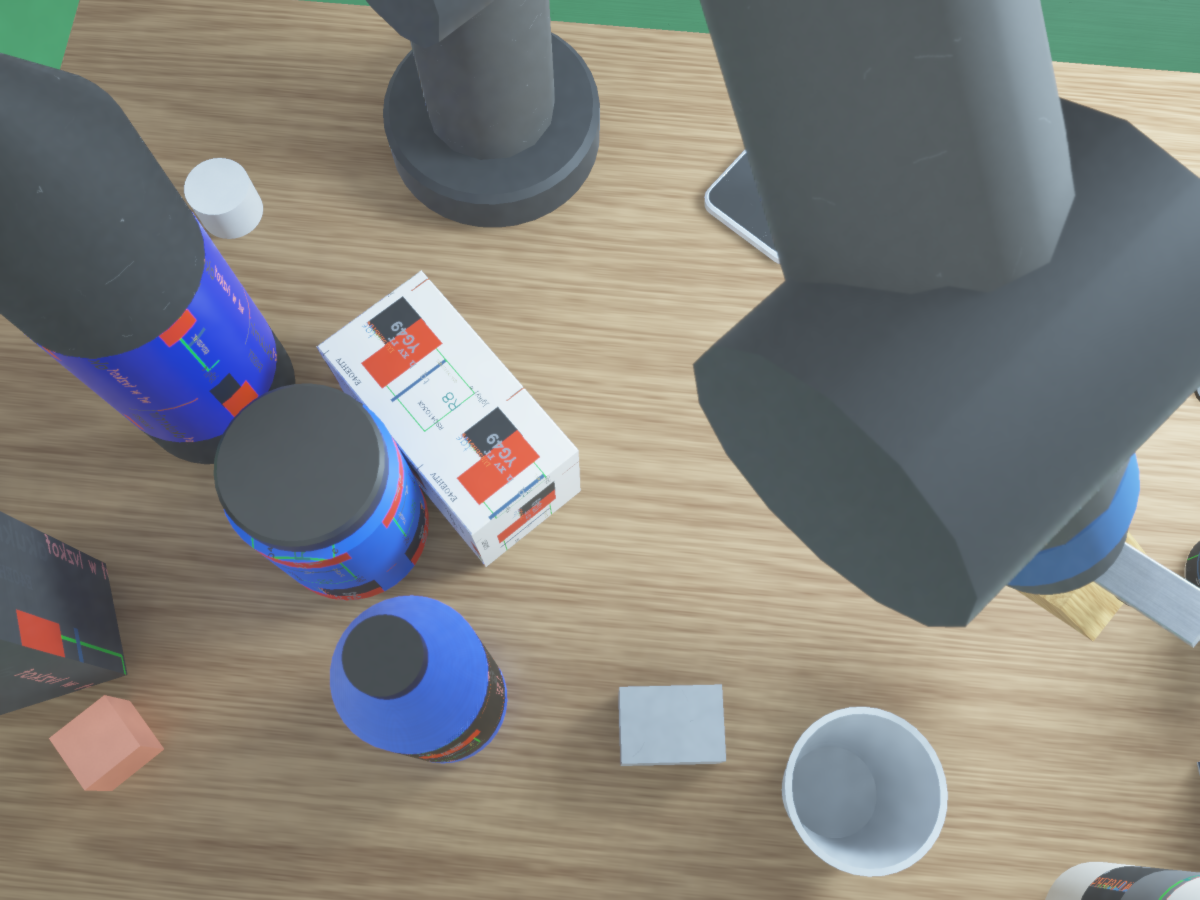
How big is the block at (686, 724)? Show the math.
Actual span ≈ 5.1 cm
Edges: (619, 726), (723, 724)
Span in the image = sqrt((723 - 619)^2 + (726 - 724)^2) = 104 px
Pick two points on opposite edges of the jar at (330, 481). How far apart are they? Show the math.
Actual span ≈ 8.0 cm
Edges: (271, 561), (378, 418)
Span in the image = sqrt((378 - 271)^2 + (561 - 418)^2) = 179 px
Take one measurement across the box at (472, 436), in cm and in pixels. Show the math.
Actual span ≈ 14.2 cm
Edges: (368, 309), (542, 521)
Span in the image = sqrt((542 - 368)^2 + (521 - 309)^2) = 274 px
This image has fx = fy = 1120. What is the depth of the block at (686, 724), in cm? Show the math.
Distance = focal length * actual span / span in the image = 1120 * 5.1 / 104 = 54.9 cm
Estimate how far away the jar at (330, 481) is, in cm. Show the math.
Distance = focal length * actual span / span in the image = 1120 * 8.0 / 179 = 50.1 cm
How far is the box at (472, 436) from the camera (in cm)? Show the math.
Distance = focal length * actual span / span in the image = 1120 * 14.2 / 274 = 58.0 cm
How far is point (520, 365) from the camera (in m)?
0.641
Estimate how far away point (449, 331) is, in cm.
56.6
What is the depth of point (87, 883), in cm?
55.7
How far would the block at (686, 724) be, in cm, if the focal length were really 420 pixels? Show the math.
Distance = focal length * actual span / span in the image = 420 * 5.1 / 104 = 20.6 cm
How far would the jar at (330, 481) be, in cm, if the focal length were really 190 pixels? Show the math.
Distance = focal length * actual span / span in the image = 190 * 8.0 / 179 = 8.5 cm
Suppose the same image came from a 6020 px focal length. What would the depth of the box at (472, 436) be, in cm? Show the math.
Distance = focal length * actual span / span in the image = 6020 * 14.2 / 274 = 312.0 cm
